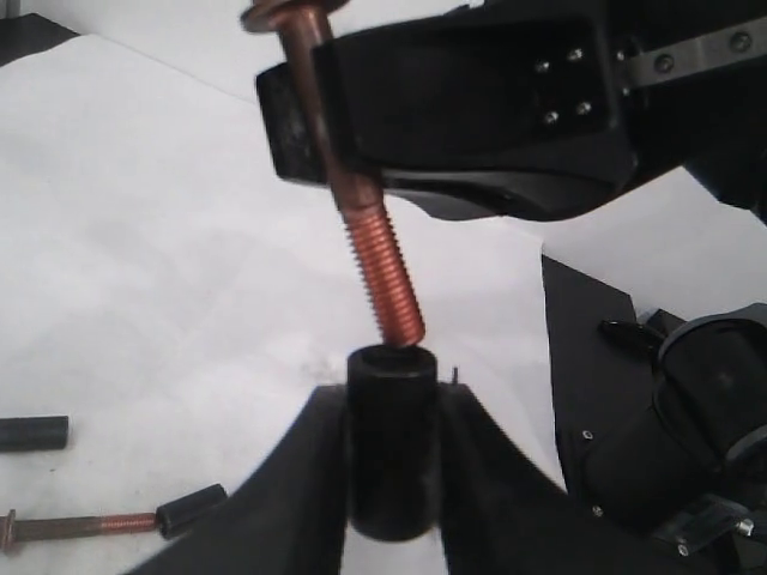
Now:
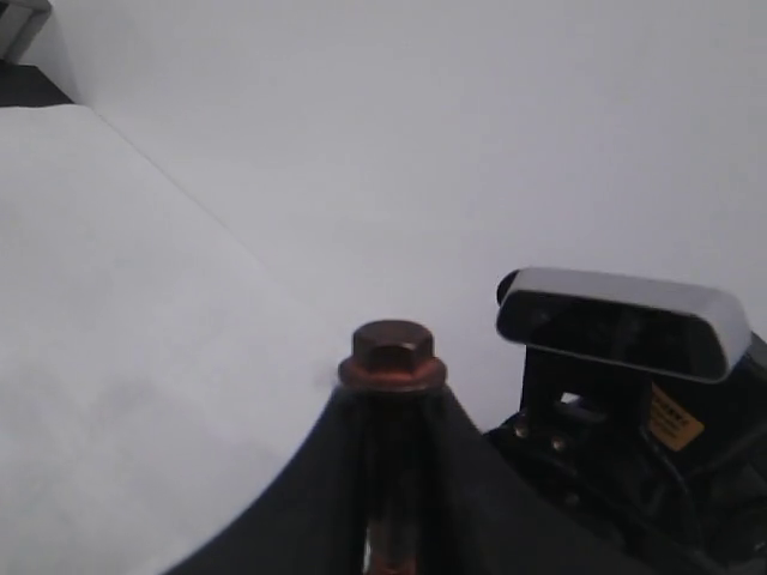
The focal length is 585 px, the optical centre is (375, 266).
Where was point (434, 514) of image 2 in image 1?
on the gripper
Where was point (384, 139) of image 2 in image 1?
out of view
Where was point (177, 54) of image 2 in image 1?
out of view
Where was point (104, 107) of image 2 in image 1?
[106, 27]
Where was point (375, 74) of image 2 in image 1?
out of view
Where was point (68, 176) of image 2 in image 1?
[96, 106]
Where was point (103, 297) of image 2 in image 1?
[158, 208]
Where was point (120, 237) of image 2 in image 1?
[161, 149]
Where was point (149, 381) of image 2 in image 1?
[221, 270]
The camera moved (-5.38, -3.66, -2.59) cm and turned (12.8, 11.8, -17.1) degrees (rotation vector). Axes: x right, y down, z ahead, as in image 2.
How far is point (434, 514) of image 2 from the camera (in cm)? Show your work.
In image 1: it moves with the camera, so can't triangulate
Depth by eye ≈ 8.6 cm
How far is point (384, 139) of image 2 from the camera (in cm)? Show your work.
In image 1: out of view, so can't triangulate
Depth by eye ≈ 60.8 cm
